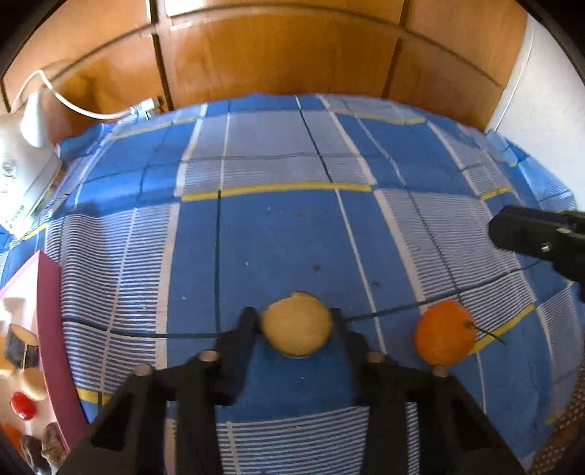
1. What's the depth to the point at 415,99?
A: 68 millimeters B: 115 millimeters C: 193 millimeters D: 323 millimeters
D
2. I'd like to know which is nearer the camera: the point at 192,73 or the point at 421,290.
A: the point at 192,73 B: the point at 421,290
B
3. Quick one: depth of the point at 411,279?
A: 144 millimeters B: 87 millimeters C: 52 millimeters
A
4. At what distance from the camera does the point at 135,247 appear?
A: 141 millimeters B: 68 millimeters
A
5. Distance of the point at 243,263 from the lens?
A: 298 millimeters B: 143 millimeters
B
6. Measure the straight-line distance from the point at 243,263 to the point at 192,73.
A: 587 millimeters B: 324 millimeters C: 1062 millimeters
B
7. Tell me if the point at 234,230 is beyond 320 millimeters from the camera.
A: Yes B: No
B
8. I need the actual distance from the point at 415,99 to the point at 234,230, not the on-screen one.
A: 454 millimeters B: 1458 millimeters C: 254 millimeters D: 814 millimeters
A
